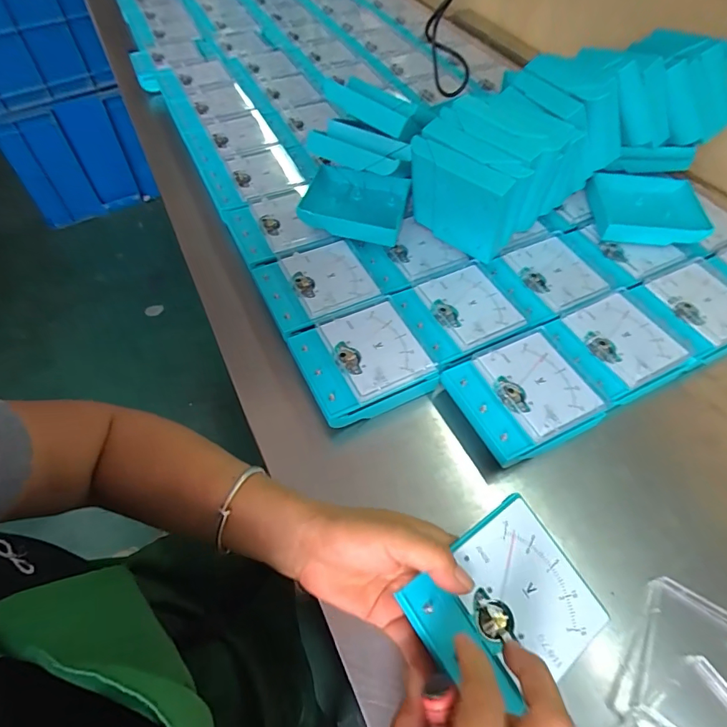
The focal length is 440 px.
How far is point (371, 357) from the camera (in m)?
0.411
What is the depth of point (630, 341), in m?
0.425
